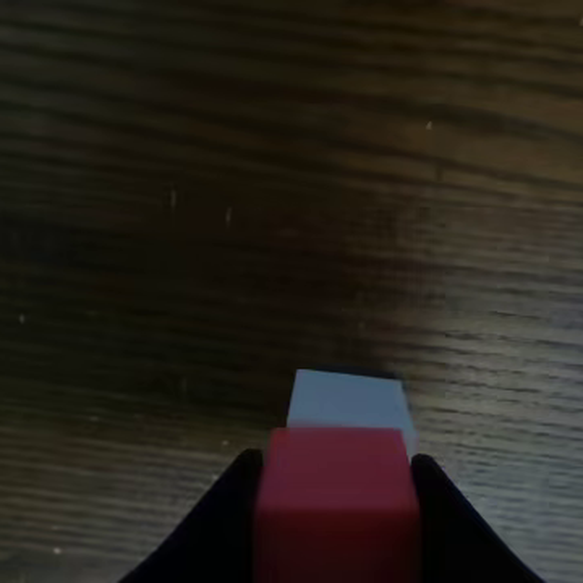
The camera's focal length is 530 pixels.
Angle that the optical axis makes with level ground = 77 degrees
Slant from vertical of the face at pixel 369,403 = 19 degrees
